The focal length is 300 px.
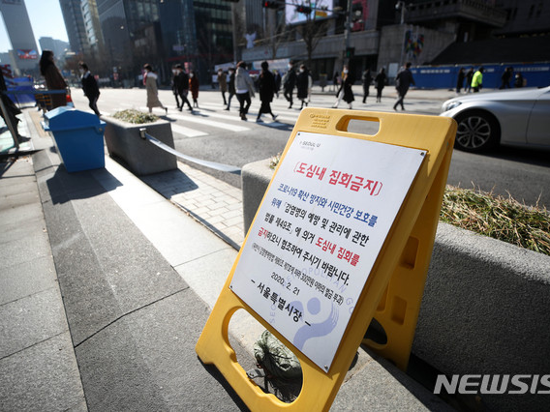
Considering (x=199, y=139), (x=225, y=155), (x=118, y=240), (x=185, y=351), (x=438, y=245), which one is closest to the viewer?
(x=438, y=245)

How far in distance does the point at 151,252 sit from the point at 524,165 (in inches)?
261

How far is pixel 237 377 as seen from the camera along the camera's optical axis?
156cm

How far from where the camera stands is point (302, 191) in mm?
1520

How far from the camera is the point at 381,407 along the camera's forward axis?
153cm

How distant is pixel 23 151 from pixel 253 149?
530 centimetres

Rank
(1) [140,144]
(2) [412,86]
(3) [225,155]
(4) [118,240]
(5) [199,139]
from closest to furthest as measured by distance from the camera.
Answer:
(4) [118,240], (1) [140,144], (3) [225,155], (5) [199,139], (2) [412,86]

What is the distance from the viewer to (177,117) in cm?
1273

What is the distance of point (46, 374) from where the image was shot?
1.78 m

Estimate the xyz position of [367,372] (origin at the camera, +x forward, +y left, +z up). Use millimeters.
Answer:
(1709, -516, -934)

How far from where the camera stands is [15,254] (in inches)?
118

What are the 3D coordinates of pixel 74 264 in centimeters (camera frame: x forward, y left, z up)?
(273, 183, -53)

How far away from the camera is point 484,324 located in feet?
5.05

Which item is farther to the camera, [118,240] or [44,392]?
[118,240]

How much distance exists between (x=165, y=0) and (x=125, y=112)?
251 ft

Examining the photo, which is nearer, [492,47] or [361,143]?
[361,143]

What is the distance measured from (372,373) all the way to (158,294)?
1624mm

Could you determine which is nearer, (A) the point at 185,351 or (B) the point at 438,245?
(B) the point at 438,245

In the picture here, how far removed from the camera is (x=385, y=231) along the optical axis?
117 cm

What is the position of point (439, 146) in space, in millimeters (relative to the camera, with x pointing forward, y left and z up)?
(1159, -618, 225)

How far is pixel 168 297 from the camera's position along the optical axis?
2343 millimetres

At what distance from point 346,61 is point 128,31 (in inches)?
2621

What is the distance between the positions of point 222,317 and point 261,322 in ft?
1.06
